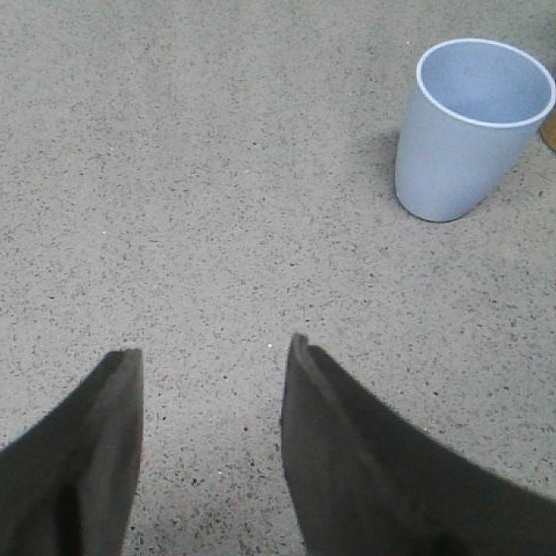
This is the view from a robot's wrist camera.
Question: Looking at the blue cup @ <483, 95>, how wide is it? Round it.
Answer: 8 centimetres

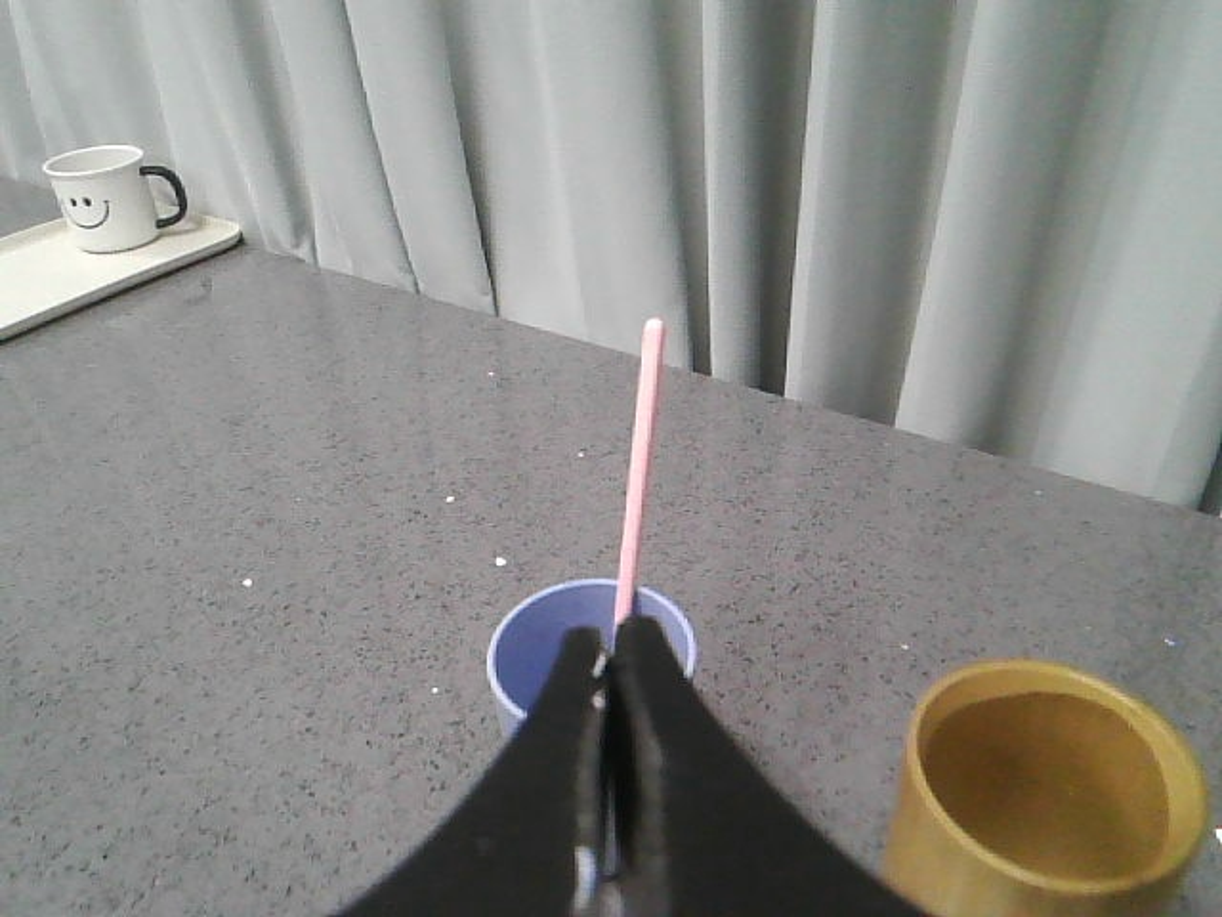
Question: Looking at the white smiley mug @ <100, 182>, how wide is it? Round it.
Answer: 12 centimetres

